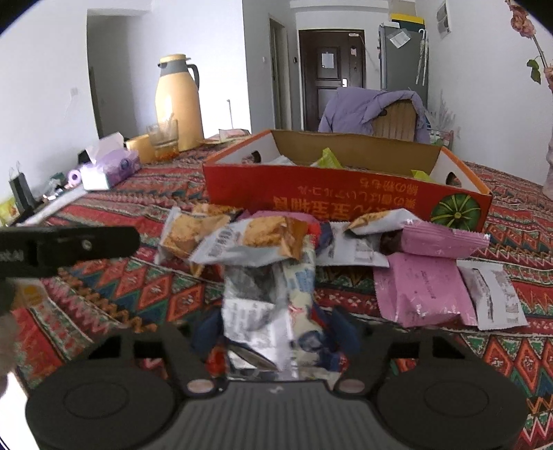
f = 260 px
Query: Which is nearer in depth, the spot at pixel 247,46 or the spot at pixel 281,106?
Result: the spot at pixel 247,46
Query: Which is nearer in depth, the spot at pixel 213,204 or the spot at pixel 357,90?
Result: the spot at pixel 213,204
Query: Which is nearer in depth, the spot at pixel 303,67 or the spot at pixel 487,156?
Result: the spot at pixel 487,156
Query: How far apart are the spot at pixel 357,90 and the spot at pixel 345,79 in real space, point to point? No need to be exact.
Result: 3.6 meters
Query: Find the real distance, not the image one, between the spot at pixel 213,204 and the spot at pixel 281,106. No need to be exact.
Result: 4.0 meters
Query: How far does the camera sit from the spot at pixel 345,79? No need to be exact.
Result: 3.8 meters
